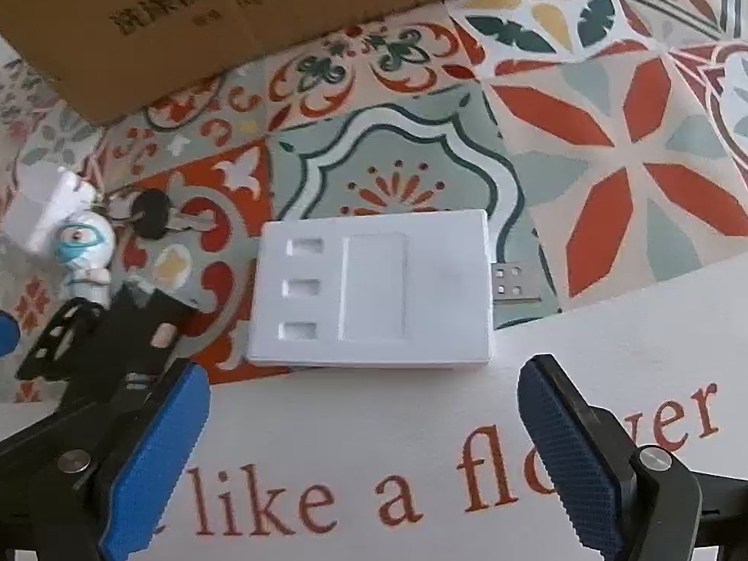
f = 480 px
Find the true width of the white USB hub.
4.8 cm.

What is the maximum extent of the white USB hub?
7.5 cm.

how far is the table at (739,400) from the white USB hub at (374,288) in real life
13.2 cm.

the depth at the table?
11.4 cm.

